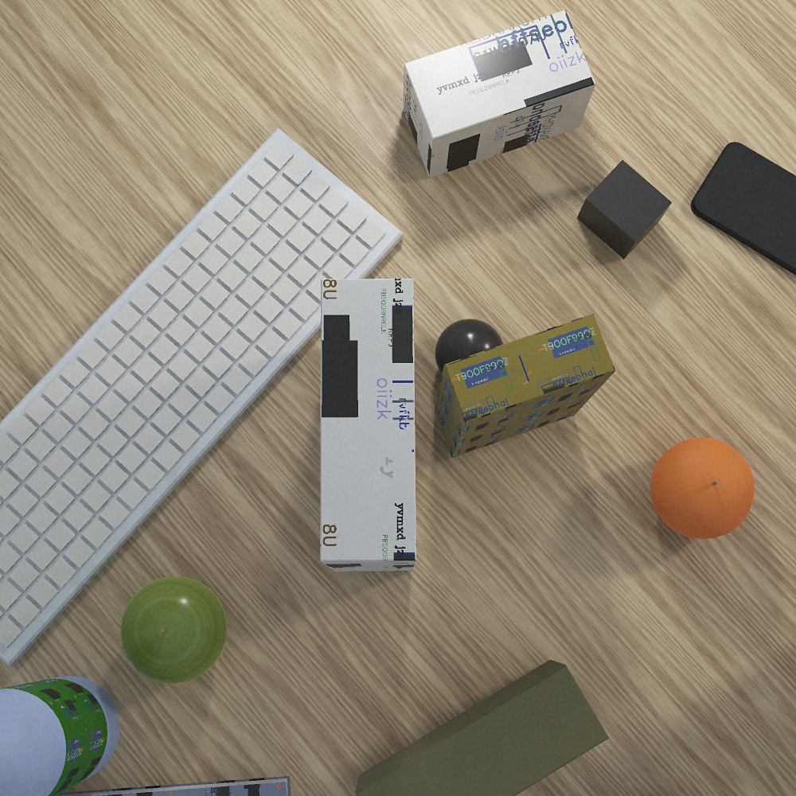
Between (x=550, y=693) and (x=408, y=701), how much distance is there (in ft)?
0.42

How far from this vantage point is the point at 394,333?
2.473 feet

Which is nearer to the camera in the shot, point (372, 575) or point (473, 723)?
point (473, 723)

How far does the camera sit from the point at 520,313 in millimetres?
955

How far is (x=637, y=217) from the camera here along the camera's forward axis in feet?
3.02

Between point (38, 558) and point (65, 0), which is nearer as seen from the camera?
point (38, 558)

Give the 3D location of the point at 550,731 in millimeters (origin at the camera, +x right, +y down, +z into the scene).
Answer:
(101, 221, 817)

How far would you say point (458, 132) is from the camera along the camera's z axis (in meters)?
0.90

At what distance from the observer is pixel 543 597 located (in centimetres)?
91.8

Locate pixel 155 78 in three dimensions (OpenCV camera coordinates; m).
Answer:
(-0.193, -0.255, 0.986)

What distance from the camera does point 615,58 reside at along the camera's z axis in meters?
0.99

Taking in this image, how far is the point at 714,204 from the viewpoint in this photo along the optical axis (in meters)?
0.96

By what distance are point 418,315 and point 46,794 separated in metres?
0.43

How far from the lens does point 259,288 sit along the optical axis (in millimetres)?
940

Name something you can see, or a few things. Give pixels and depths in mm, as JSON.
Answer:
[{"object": "block", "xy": [623, 209], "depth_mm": 920}]

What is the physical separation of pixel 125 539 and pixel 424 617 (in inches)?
9.00

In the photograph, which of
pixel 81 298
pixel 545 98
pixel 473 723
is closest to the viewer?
pixel 473 723

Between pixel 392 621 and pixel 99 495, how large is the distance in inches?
9.27
